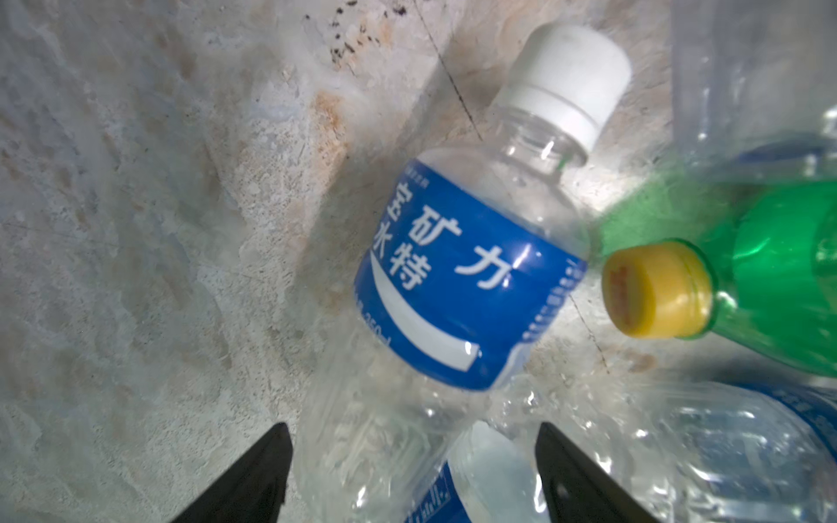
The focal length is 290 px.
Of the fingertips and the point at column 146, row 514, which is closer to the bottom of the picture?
the point at column 146, row 514
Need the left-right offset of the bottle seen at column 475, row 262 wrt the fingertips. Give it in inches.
0.6 in to the right
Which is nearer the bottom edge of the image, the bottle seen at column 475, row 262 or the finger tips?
the finger tips
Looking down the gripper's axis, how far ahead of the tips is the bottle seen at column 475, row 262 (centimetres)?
0.7 cm
